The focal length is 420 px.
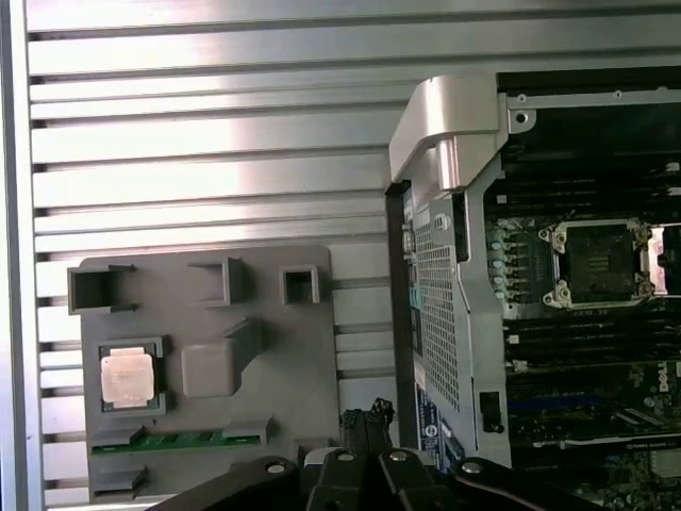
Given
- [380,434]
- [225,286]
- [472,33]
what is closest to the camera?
[380,434]

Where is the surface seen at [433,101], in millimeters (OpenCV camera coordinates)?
(48, -80, 212)

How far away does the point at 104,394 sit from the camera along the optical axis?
13.63 inches

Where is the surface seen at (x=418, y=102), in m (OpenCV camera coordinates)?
(0.042, -0.083, 0.221)

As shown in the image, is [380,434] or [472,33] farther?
[472,33]

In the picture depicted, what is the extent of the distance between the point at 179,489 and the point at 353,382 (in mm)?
175

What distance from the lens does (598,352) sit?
1.168ft

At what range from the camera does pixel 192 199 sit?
37.5cm

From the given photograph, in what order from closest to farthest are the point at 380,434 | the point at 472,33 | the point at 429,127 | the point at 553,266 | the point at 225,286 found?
the point at 380,434 → the point at 429,127 → the point at 225,286 → the point at 553,266 → the point at 472,33

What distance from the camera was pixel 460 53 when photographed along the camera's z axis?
38.2 cm

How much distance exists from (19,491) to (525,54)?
59.4cm

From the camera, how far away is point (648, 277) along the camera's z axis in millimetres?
355

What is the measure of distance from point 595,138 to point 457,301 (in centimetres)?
17.9

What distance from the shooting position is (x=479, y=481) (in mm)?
97

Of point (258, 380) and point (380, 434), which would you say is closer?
point (380, 434)

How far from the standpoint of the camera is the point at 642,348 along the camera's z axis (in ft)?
1.16

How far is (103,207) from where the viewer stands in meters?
0.38

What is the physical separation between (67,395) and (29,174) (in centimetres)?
20.0

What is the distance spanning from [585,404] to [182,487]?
347mm

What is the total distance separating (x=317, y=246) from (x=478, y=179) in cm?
17.8

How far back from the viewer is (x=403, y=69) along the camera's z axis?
0.38 m

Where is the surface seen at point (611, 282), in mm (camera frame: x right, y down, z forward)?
(233, 18, 358)

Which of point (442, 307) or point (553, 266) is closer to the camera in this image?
point (442, 307)
